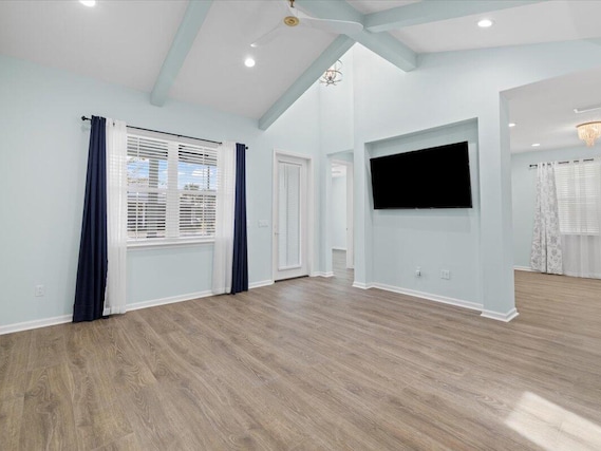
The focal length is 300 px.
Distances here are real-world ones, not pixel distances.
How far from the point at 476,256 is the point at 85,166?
4925 mm

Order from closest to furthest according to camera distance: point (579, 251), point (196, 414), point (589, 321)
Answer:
1. point (196, 414)
2. point (589, 321)
3. point (579, 251)

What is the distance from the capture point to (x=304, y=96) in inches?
231

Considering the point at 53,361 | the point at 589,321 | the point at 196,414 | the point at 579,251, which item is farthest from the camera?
the point at 579,251

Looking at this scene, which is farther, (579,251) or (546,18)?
(579,251)

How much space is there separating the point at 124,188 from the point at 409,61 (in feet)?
13.3

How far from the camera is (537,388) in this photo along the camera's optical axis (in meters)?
2.03

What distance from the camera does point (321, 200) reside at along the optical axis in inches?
241

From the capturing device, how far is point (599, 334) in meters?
2.91

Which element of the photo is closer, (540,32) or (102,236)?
(540,32)

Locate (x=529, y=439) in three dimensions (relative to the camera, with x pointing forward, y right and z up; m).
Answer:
(1.56, 1.23, -1.15)

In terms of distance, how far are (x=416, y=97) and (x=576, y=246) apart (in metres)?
4.69

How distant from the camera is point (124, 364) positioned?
2505 millimetres

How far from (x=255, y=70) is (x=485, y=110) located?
2.96 meters

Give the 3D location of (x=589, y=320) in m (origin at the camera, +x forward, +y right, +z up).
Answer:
(3.29, 3.29, -1.08)

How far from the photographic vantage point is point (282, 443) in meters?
1.60

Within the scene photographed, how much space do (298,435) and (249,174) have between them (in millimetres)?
4056

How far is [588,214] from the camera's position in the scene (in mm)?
5589

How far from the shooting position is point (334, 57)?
12.7ft

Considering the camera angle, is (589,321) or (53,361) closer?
(53,361)

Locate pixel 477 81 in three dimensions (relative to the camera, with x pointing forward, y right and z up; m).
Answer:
(3.52, 2.13, 1.72)

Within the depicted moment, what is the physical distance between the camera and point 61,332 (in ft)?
10.7

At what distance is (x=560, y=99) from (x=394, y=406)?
4217mm
